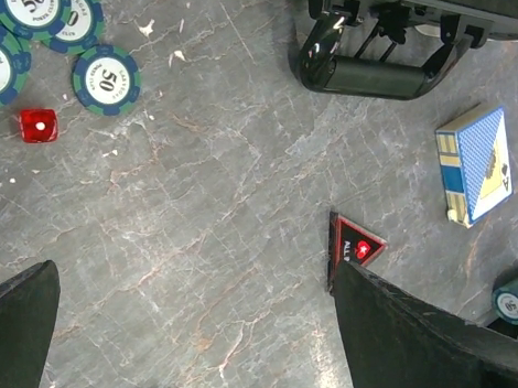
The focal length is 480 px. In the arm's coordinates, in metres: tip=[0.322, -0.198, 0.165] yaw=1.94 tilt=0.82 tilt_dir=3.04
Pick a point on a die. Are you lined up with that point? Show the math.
Die: at (36, 126)
Where the gripper would land if it went straight down: (85, 204)
Error right in the picture: about -0.027 m
Error up in the picture: about 0.046 m
Picture right, in the arm's axes = (cos(yaw), sin(yaw)) = (cos(1.94), sin(1.94)) = (-0.361, 0.933)
Picture up, in the arm's axes = (-sin(yaw), cos(yaw)) = (-0.933, -0.361)
Move = error right * picture right + error up * picture up = -0.027 * (-0.361, 0.933) + 0.046 * (-0.933, -0.361) = (-0.033, -0.042) m
New position = tip + move = (0.322, -0.198) + (-0.033, -0.042) = (0.289, -0.240) m
Distance to move = sqrt((-0.033)^2 + (-0.042)^2) = 0.053 m
Lined up (within 0.02 m)? 0.053 >= 0.02, so no
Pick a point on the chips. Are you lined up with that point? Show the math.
Chips: at (24, 23)
Where the gripper would land if it went straight down: (85, 204)
Error right in the picture: about -0.029 m
Error up in the picture: about 0.099 m
Picture right, in the arm's axes = (cos(yaw), sin(yaw)) = (cos(1.94), sin(1.94)) = (-0.361, 0.933)
Picture up, in the arm's axes = (-sin(yaw), cos(yaw)) = (-0.933, -0.361)
Move = error right * picture right + error up * picture up = -0.029 * (-0.361, 0.933) + 0.099 * (-0.933, -0.361) = (-0.082, -0.063) m
New position = tip + move = (0.322, -0.198) + (-0.082, -0.063) = (0.240, -0.261) m
Distance to move = sqrt((-0.082)^2 + (-0.063)^2) = 0.103 m
Lined up (within 0.02 m)? 0.103 >= 0.02, so no
